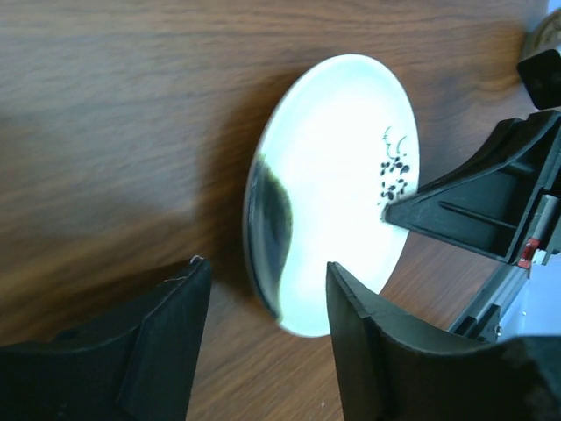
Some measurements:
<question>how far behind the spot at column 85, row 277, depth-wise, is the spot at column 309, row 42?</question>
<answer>About 0.055 m</answer>
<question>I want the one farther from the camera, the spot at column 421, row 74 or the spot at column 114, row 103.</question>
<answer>The spot at column 421, row 74</answer>
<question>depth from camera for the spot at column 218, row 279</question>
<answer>About 0.158 m</answer>
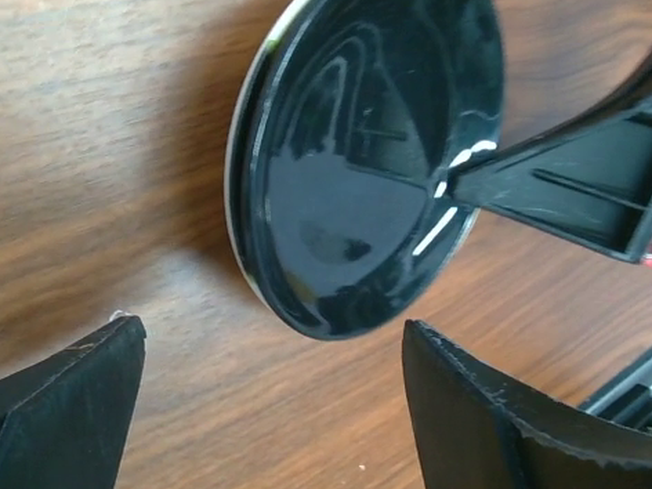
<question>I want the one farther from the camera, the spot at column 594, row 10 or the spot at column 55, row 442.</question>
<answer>The spot at column 594, row 10</answer>
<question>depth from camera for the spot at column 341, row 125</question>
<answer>About 0.211 m</answer>
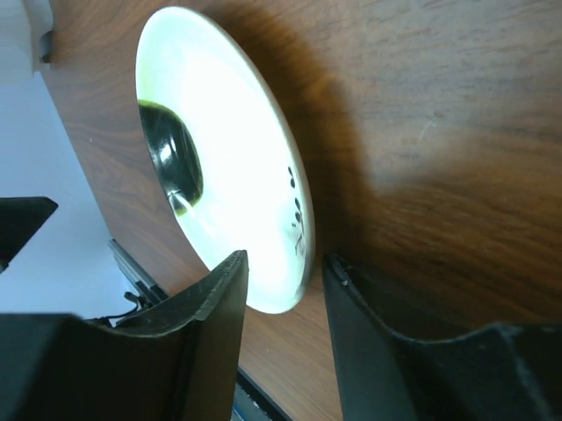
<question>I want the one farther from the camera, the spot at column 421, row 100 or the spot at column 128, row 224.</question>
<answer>The spot at column 128, row 224</answer>
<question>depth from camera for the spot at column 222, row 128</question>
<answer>About 0.170 m</answer>
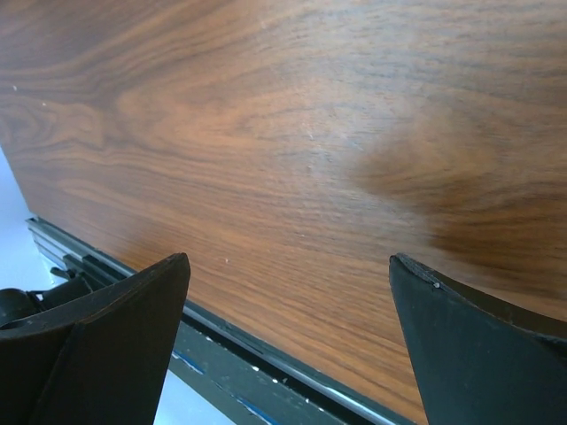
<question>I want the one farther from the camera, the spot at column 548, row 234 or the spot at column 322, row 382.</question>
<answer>The spot at column 322, row 382</answer>
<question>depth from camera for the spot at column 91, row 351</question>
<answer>About 0.078 m</answer>
